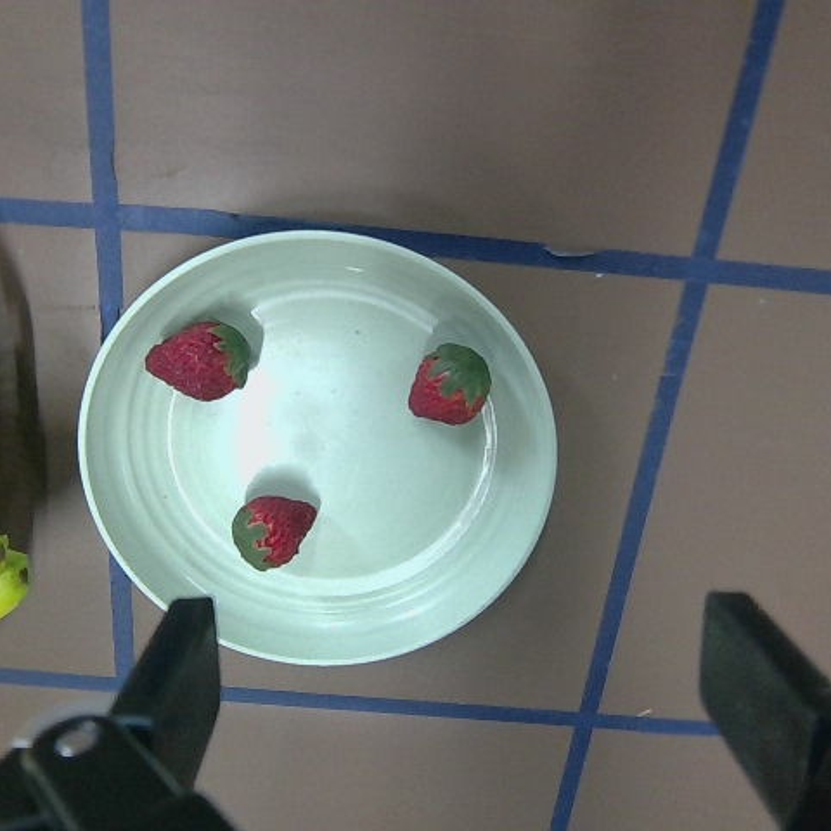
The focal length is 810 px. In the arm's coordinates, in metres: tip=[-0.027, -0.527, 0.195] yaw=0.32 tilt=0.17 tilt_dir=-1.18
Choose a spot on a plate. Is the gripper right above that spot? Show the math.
Plate: pixel (433, 509)
Where the gripper would land: (432, 352)
Offset right in the picture ≈ 0.000 m
Offset up in the picture ≈ -0.078 m
Picture right, in the arm's axes = (cos(yaw), sin(yaw)) = (cos(0.32), sin(0.32)) = (0.949, 0.315)
Picture up, in the arm's axes = (-sin(yaw), cos(yaw)) = (-0.315, 0.949)
Move = offset right × picture right + offset up × picture up = 0.000 × (0.949, 0.315) + (-0.078) × (-0.315, 0.949) = (0.025, -0.074) m
Target = tip + move = (-0.027, -0.527) + (0.025, -0.074) = (-0.002, -0.601) m
Distance to move = √(0.025² + (-0.074)²) = 0.078 m
Lined up (within 0.02 m)? 0.078 ≥ 0.02, so no
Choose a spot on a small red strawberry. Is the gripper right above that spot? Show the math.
Small red strawberry: pixel (449, 390)
Where the gripper would land: (432, 352)
Offset right in the picture ≈ 0.007 m
Offset up in the picture ≈ -0.012 m
Picture right, in the arm's axes = (cos(yaw), sin(yaw)) = (cos(0.32), sin(0.32)) = (0.949, 0.315)
Picture up, in the arm's axes = (-sin(yaw), cos(yaw)) = (-0.315, 0.949)
Move = offset right × picture right + offset up × picture up = 0.007 × (0.949, 0.315) + (-0.012) × (-0.315, 0.949) = (0.010, -0.009) m
Target = tip + move = (-0.027, -0.527) + (0.010, -0.009) = (-0.017, -0.536) m
Distance to move = √(0.010² + (-0.009)²) = 0.013 m
Lined up (within 0.02 m)? 0.013 < 0.02, so yes
